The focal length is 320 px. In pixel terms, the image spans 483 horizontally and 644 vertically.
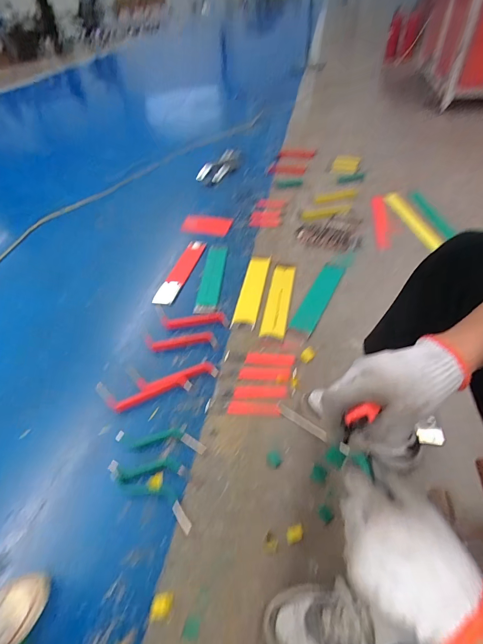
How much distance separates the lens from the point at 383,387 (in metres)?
0.305

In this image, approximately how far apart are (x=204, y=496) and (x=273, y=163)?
5.909 ft

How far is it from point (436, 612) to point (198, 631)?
519 millimetres

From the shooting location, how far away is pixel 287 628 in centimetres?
53.0

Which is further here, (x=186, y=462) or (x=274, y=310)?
(x=274, y=310)

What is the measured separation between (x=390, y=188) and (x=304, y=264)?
2.457ft

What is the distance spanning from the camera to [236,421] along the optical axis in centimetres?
80.7

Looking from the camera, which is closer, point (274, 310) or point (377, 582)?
point (377, 582)

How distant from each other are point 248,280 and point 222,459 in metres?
0.646

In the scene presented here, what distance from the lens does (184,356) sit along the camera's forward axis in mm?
979

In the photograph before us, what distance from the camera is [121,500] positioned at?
707mm

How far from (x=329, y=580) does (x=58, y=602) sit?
519 mm

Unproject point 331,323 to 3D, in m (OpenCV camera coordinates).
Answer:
(0.277, 0.004, 0.985)

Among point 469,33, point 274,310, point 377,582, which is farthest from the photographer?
point 469,33

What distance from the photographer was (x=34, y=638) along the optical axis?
580mm

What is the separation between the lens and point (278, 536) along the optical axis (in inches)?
25.57

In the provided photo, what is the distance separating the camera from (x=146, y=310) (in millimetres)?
1121

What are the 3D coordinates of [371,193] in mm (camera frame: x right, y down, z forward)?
(633, -624, 1557)

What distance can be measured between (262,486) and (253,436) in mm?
111

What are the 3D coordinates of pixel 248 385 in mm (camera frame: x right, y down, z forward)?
(21, 177, 897)

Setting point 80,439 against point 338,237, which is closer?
point 80,439

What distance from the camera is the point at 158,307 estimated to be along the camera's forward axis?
1151 millimetres

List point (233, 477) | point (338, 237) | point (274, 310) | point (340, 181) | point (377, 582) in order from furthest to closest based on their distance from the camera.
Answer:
1. point (340, 181)
2. point (338, 237)
3. point (274, 310)
4. point (233, 477)
5. point (377, 582)
